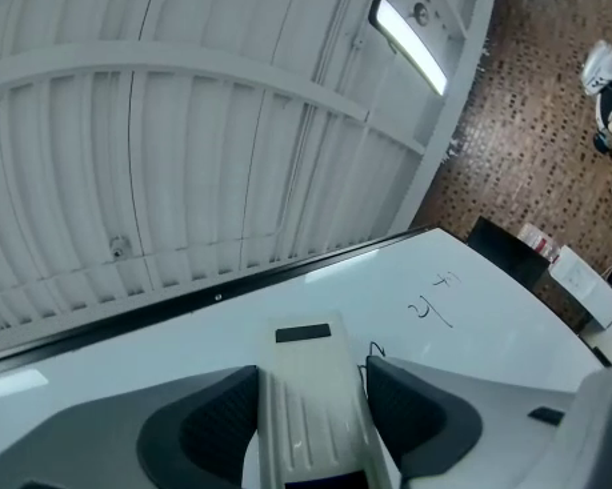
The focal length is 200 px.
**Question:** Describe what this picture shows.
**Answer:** A gripper with dark finger pads has a pale, ribbed object between them in front of a whiteboard with some dark writing, under a white ribbed ceiling and beside a brown patterned wall or floor.

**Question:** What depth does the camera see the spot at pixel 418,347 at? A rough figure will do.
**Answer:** Somewhere near 15 centimetres.

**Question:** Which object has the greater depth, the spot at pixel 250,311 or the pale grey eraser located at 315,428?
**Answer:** I'd go with the spot at pixel 250,311.

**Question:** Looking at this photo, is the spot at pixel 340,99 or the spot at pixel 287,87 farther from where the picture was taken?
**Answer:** It would be the spot at pixel 340,99.

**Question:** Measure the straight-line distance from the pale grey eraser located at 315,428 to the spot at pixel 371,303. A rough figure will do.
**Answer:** Best guess: 13 centimetres.

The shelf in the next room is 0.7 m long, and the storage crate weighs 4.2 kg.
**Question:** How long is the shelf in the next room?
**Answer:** 0.7 m

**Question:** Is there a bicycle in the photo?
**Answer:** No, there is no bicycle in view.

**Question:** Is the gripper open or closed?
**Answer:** Partly open, around an object

